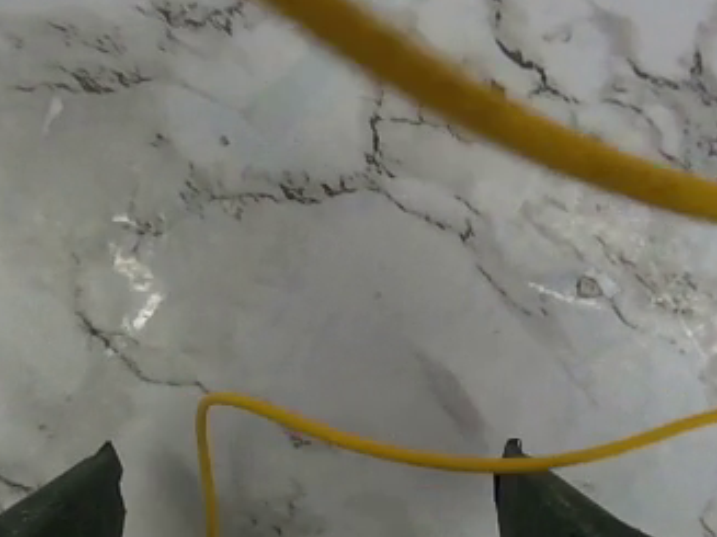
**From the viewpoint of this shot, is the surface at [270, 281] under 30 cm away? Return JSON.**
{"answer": true}

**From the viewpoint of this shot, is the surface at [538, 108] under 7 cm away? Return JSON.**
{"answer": false}

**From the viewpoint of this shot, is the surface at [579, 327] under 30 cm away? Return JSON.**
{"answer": true}

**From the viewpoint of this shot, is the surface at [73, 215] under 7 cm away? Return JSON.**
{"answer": false}

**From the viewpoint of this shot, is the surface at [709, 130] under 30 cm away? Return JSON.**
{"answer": true}

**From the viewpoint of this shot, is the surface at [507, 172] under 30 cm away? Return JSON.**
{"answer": true}

